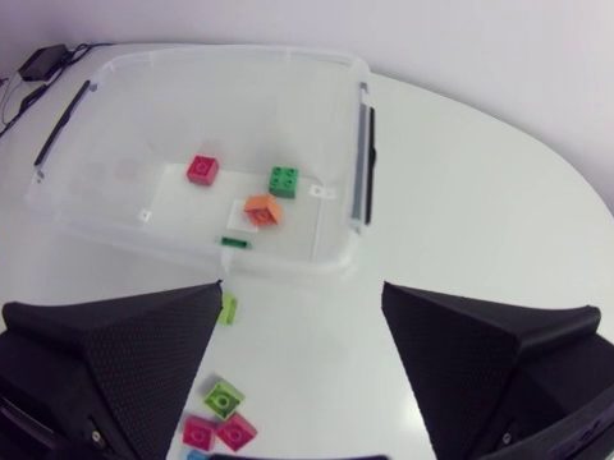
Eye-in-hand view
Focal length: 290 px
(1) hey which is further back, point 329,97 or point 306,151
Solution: point 306,151
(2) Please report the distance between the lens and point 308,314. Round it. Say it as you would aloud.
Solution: twelve inches
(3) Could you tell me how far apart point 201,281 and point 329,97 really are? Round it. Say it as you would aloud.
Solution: ten inches
